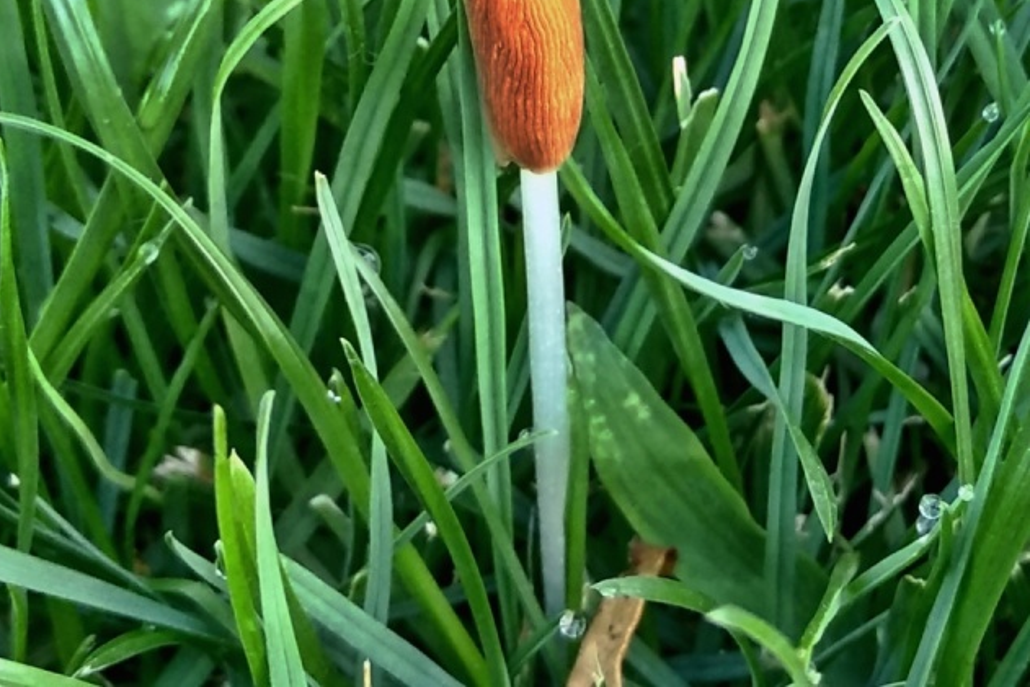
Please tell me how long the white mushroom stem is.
Estimated 43 mm.
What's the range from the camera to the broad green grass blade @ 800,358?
207 mm, roughly.
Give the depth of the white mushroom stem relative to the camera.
About 203 mm from the camera.
